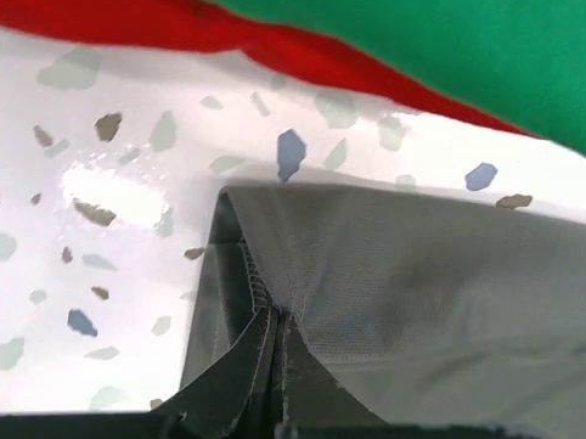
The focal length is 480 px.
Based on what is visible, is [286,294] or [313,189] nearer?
[286,294]

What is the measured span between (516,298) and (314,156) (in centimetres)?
11.4

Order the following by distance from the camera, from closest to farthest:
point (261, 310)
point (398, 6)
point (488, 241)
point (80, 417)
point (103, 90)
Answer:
1. point (80, 417)
2. point (398, 6)
3. point (261, 310)
4. point (103, 90)
5. point (488, 241)

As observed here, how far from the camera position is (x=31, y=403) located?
22.0 centimetres

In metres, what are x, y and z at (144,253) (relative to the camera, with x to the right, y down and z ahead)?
(-0.065, 0.015, 0.207)

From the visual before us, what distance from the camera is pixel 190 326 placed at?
0.219m

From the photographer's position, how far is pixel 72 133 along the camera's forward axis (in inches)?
7.50

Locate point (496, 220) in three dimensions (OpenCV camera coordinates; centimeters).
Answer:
(9.4, 0.1, 21.7)

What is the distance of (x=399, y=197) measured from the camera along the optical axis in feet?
0.694

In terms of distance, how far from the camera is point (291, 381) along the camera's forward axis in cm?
8.8

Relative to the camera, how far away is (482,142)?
212 millimetres

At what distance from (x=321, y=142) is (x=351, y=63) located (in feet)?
0.252

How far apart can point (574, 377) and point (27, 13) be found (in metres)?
0.281

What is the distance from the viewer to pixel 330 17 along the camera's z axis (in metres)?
0.101

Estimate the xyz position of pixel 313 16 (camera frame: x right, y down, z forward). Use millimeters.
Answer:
(4, -43, 103)

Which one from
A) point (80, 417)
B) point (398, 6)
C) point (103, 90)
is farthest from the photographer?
point (103, 90)

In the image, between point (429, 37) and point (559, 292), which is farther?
point (559, 292)

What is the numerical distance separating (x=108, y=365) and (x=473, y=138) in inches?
7.76

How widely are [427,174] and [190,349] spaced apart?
137 mm

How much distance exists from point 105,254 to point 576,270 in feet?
0.714

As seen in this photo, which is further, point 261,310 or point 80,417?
point 261,310

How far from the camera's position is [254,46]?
0.130m

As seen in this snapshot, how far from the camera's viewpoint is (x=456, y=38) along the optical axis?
0.325 ft
